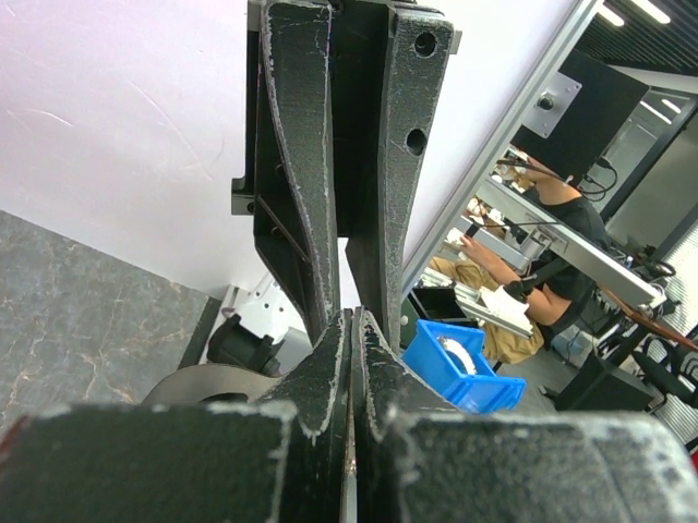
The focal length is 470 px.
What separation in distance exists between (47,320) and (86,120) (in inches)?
13.29

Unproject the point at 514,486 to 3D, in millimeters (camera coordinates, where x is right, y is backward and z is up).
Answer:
(11, -30, -15)

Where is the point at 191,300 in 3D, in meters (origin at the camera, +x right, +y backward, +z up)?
(-0.273, -0.821, -0.067)

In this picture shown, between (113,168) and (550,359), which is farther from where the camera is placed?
(550,359)

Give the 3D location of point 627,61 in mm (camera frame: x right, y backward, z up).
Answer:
(3089, -5116, 2222)

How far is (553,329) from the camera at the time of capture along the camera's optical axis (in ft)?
5.039

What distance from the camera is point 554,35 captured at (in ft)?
2.413

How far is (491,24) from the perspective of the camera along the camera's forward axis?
2.385 feet

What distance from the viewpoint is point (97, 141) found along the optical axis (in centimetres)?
78.1

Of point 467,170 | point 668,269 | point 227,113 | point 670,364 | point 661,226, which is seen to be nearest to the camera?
point 227,113

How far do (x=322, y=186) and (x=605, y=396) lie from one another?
3.236 m

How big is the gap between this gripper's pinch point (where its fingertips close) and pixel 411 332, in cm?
91.4

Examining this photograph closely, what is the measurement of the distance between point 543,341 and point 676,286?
10.838 ft

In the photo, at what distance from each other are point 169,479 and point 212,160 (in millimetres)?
823

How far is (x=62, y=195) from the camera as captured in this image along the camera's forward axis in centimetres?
81.6

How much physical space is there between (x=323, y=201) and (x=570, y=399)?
326.3 centimetres

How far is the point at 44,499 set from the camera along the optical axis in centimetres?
3.0

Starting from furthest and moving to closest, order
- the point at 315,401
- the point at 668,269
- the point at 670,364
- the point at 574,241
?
the point at 668,269 → the point at 670,364 → the point at 574,241 → the point at 315,401

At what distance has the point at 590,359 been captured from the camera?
3028mm

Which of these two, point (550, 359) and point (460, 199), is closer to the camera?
point (460, 199)

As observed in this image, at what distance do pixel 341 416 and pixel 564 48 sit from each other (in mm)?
831

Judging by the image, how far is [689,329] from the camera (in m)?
3.820

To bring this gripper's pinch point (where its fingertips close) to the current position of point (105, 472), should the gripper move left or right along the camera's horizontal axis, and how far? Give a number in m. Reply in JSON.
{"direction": "left", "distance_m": 0.017}

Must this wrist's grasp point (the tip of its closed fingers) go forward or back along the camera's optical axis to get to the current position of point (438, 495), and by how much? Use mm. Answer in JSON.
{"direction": "back", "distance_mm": 119}

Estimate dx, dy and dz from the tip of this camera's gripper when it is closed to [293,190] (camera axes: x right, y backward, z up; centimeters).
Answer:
(-2.0, -1.1, 4.3)

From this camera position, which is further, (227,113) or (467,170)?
(467,170)

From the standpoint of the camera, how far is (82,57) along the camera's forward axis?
72.8 cm
